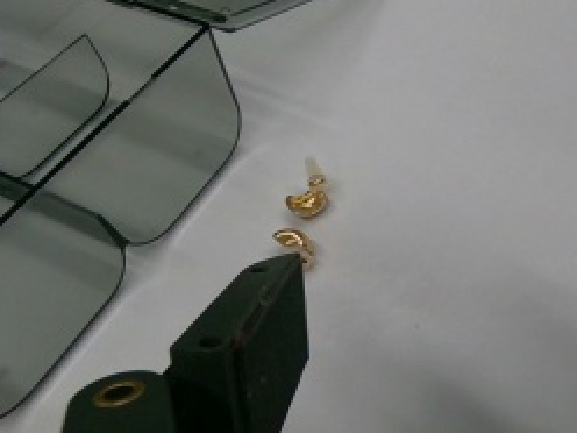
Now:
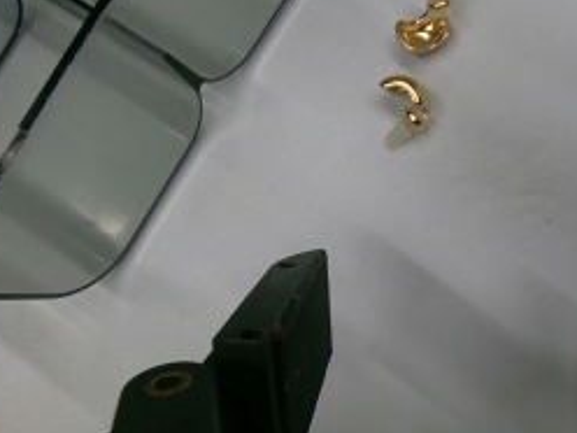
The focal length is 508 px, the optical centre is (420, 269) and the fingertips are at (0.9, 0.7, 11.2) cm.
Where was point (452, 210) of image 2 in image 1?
[336, 327]
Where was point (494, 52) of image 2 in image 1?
[362, 212]
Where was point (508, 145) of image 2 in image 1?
[379, 274]
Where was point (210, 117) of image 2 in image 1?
[131, 276]
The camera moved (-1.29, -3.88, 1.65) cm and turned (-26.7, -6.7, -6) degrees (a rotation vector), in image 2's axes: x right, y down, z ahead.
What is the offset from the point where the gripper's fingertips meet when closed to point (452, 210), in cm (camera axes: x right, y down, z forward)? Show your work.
In image 1: (336, 327)
Lens distortion: small
With the camera's turn undone = (336, 327) rotated by (26.7, 6.7, 6) degrees = (401, 77)
Parallax in y = 77 − 210 = -133 px
Pixels from centre = 77 − 269 = -192 px
Depth = (focal length × move down − pixels from centre × move ahead) ÷ parallax = (508 × (-3.88) − (-192) × 1.65) ÷ (-133) = (-1971.04 − (-316.8)) ÷ (-133) = -1654.24 ÷ (-133) = 12.4 cm
Right of the camera = (x − centre x) × depth ÷ focal length = (452 − 420) × 12.4 ÷ 508 = 0.8 cm
Down from the camera = (y − centre y) × depth ÷ focal length = (210 − 269) × 12.4 ÷ 508 = -1.4 cm
From the fingertips = (right, down, depth) − fingertips = (0.8, -1.4, 12.4) − (0.9, 0.7, 11.2) = (-0.1, -2.1, 1.2) cm
Is that point where the fingertips would close? no
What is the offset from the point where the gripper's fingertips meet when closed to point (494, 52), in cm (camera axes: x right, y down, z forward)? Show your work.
In image 1: (362, 212)
Lens distortion: small
With the camera's turn undone = (362, 212) rotated by (26.7, 6.7, 6) degrees = (439, -65)
Parallax in y = -65 − 52 = -117 px
Pixels from centre = -65 − 269 = -334 px
Depth = (focal length × move down − pixels from centre × move ahead) ÷ parallax = (508 × (-3.88) − (-334) × 1.65) ÷ (-117) = (-1971.04 − (-551.1)) ÷ (-117) = -1419.94 ÷ (-117) = 12.1 cm
Right of the camera = (x − centre x) × depth ÷ focal length = (494 − 420) × 12.1 ÷ 508 = 1.8 cm
Down from the camera = (y − centre y) × depth ÷ focal length = (52 − 269) × 12.1 ÷ 508 = -5.2 cm
From the fingertips = (right, down, depth) − fingertips = (1.8, -5.2, 12.1) − (0.9, 0.7, 11.2) = (0.9, -5.9, 0.9) cm
Is that point where the fingertips would close? no
